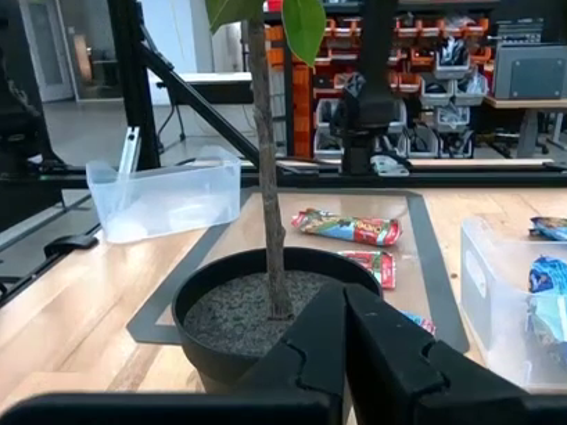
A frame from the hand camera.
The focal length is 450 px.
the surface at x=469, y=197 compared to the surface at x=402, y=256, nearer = surface at x=402, y=256
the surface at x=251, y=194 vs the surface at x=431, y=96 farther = surface at x=431, y=96
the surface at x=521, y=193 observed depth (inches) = 27.3
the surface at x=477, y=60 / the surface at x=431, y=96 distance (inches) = 10.3
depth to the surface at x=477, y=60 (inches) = 82.7
